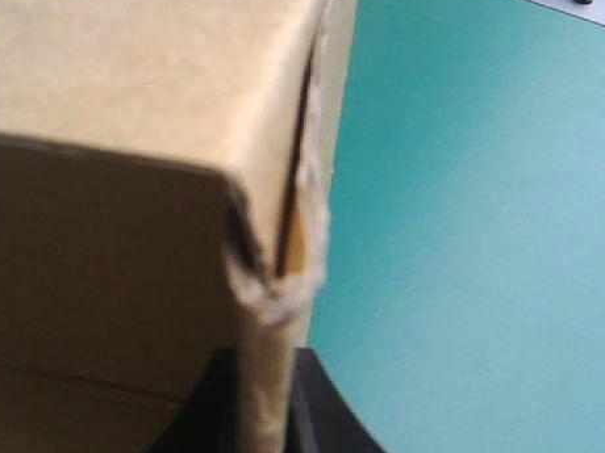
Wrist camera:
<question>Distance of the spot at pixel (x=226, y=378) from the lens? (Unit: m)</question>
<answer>0.103</answer>
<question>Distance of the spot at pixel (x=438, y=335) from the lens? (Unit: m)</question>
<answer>0.279</answer>
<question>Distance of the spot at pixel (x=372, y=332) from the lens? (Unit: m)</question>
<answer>0.276</answer>
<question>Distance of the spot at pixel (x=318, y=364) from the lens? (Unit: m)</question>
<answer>0.112</answer>
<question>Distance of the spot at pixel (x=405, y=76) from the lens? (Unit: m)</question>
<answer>0.383</answer>
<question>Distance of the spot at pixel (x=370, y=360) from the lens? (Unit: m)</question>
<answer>0.268</answer>
